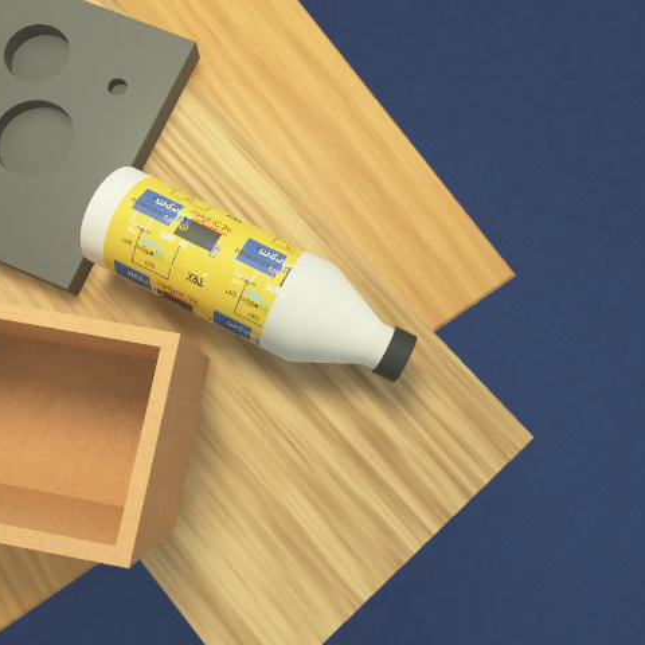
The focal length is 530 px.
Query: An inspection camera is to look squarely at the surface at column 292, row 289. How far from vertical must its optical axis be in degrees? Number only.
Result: 1
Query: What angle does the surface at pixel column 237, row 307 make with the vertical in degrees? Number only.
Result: 49
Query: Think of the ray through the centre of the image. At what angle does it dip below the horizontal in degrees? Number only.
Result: 78
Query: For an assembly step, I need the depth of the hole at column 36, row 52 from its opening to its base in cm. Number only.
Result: 1
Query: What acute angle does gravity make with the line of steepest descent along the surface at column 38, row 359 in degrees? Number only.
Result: 90
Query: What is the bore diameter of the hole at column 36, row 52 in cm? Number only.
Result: 4
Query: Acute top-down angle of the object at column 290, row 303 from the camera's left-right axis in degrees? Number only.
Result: 26
